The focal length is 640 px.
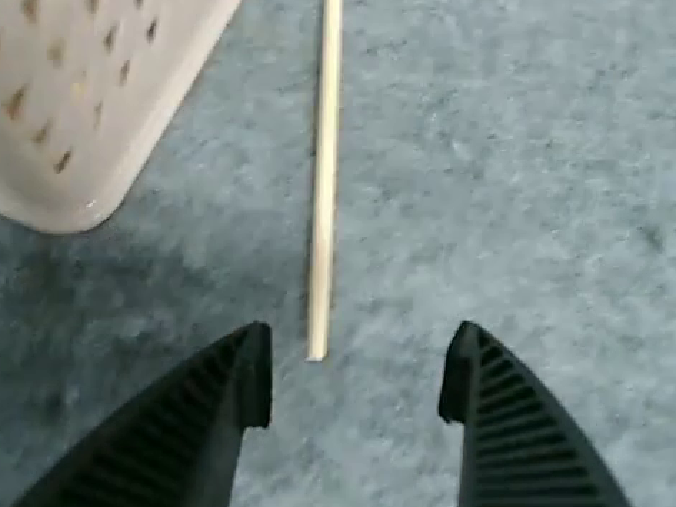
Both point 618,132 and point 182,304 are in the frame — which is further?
point 618,132

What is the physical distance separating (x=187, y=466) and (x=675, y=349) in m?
0.154

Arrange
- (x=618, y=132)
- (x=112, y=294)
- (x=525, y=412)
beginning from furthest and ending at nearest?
(x=618, y=132)
(x=112, y=294)
(x=525, y=412)

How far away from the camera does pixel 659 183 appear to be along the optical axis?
207mm

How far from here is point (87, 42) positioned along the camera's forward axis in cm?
14.9

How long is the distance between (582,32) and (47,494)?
8.46 inches

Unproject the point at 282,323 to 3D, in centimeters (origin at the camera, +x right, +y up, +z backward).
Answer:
(-1.6, -2.0, -18.6)

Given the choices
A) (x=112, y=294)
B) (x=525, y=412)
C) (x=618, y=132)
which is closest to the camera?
(x=525, y=412)

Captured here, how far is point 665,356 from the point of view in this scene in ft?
0.622

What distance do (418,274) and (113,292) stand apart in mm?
89

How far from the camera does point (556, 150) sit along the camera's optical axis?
20.8cm

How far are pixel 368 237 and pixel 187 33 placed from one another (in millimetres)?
85

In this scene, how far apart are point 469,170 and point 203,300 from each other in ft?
0.300

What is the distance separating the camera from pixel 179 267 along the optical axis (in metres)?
0.189

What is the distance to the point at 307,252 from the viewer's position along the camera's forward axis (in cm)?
19.3

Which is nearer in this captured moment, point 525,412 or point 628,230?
point 525,412

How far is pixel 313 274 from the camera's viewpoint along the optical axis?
0.190 metres

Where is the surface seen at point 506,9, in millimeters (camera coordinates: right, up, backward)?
(59, 86, -225)

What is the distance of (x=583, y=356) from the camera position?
18.8 centimetres

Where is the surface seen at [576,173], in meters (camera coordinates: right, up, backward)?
(0.075, 0.025, -0.206)

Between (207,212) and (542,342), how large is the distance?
0.345ft

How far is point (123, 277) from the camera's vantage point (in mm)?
187
